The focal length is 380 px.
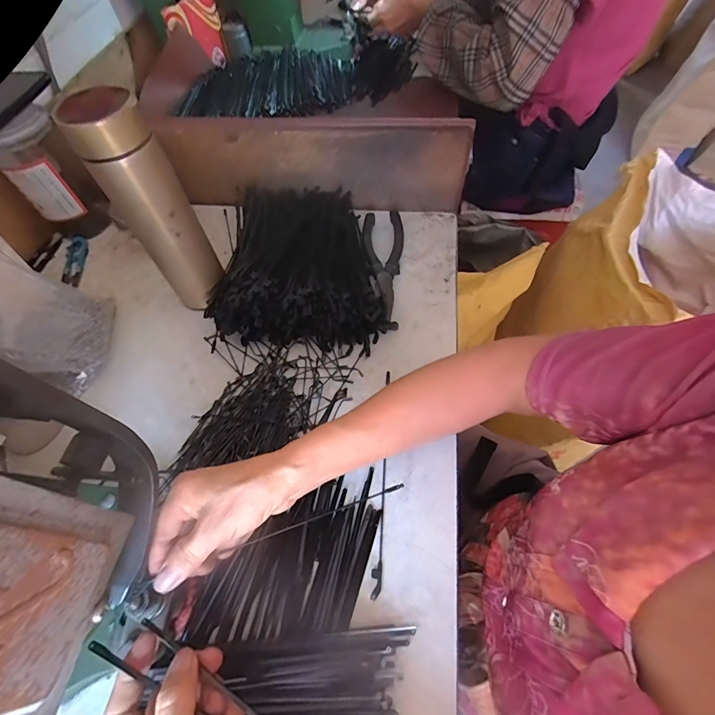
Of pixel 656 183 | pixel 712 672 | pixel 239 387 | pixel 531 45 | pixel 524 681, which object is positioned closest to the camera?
pixel 712 672

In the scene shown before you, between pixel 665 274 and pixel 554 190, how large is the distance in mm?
307

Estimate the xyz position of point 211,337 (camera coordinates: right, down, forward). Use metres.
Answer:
(-0.171, -0.023, 0.448)

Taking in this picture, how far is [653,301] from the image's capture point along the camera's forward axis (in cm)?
53.5

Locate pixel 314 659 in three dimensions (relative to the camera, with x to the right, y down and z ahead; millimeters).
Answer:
(-32, 223, 283)

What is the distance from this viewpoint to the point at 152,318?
47.4 centimetres

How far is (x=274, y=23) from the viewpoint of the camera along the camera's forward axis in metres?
0.752

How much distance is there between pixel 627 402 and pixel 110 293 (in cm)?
56.6

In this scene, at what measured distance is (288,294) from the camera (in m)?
0.419

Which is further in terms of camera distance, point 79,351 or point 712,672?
point 79,351

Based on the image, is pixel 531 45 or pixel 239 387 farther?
pixel 531 45

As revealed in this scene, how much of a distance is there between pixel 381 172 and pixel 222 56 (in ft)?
1.745

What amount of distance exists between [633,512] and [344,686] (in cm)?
22.8

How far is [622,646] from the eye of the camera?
7.54 inches

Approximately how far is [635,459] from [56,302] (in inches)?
21.23

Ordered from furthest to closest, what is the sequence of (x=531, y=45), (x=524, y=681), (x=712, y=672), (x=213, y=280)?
1. (x=531, y=45)
2. (x=213, y=280)
3. (x=524, y=681)
4. (x=712, y=672)

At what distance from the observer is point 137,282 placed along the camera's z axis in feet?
1.672

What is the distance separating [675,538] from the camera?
0.599 feet

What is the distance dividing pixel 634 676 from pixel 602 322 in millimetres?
530

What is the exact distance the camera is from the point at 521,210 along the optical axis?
907mm

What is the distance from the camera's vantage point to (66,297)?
41.6 centimetres

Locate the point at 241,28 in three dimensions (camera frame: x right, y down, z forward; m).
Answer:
(-0.235, -0.666, 0.773)

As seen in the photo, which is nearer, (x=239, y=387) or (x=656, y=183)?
(x=239, y=387)
